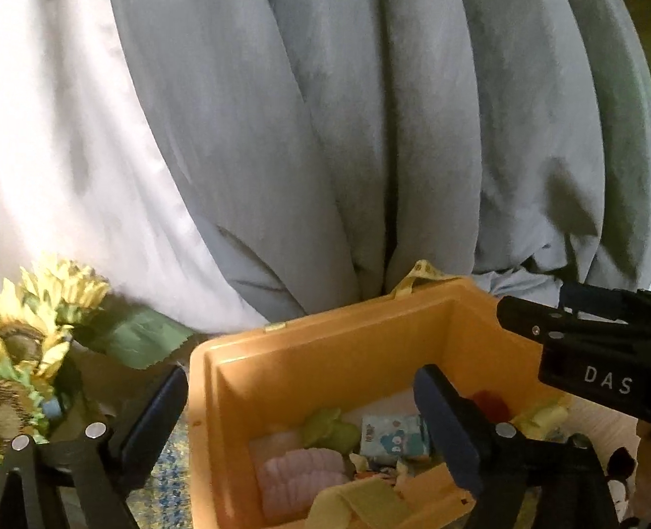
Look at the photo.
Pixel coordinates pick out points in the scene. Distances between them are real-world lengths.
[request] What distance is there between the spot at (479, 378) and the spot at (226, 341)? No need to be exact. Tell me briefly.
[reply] About 26 cm.
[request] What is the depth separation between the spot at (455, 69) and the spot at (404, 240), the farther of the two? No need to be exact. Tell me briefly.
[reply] Something like 9 cm.
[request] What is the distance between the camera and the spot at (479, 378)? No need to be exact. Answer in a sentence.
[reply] I'd estimate 28 cm.
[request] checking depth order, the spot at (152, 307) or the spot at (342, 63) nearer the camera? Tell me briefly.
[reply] The spot at (342, 63).
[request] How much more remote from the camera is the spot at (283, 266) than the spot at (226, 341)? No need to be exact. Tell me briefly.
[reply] Around 5 cm, I think.
